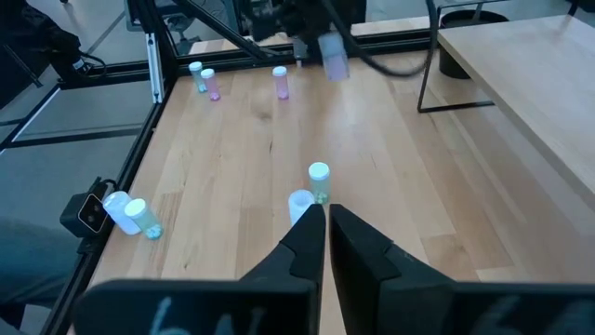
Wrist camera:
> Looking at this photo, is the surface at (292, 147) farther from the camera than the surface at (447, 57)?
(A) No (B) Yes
(A)
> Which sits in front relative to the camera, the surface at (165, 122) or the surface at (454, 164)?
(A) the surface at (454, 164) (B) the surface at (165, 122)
(A)
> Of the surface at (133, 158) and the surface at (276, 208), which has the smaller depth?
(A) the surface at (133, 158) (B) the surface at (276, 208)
(B)
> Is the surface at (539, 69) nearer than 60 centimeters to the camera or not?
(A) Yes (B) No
(A)
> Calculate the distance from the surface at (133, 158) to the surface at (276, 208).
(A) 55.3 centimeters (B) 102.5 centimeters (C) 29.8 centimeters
(C)
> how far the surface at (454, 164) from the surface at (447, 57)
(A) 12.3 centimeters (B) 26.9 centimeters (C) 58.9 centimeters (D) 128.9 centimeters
(B)
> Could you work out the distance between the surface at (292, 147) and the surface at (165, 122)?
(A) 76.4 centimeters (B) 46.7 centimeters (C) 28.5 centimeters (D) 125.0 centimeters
(C)
